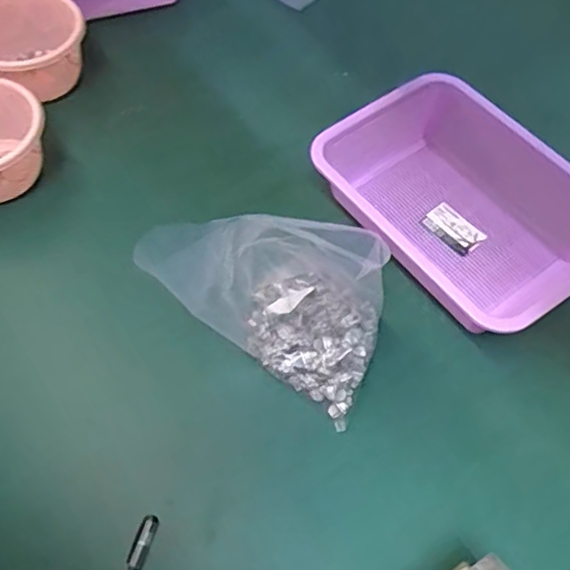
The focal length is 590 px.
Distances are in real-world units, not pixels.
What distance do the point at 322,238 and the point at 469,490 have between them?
0.916ft

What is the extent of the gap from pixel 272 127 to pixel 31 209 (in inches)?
12.27

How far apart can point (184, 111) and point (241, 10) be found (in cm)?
24.2

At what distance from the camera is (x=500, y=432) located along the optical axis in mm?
588

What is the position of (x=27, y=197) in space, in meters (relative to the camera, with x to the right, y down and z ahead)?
(-0.299, -0.102, 0.683)

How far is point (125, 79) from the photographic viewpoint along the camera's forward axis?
0.759 m

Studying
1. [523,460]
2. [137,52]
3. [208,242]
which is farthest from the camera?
[137,52]

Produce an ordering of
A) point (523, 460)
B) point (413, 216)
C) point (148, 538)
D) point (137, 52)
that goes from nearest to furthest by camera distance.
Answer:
point (148, 538) → point (523, 460) → point (413, 216) → point (137, 52)

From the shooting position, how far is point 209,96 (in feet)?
2.538

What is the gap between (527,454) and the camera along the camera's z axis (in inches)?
22.66

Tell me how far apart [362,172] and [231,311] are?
0.270 meters

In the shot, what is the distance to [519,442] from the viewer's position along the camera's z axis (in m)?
0.582

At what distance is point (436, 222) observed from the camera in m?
0.700

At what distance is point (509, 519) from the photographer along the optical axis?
1.778ft

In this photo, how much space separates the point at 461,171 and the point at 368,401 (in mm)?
326

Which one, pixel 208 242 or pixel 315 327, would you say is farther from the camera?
pixel 315 327

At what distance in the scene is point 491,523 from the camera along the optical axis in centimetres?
53.9

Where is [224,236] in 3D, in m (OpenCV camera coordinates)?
(-0.046, -0.037, 0.453)

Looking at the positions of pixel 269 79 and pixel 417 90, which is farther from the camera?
pixel 269 79

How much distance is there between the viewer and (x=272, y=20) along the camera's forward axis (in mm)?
894

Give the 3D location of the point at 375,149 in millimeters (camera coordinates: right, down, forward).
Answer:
(110, -165, 727)

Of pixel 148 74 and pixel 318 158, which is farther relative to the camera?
pixel 148 74

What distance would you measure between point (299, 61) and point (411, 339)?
0.442 meters
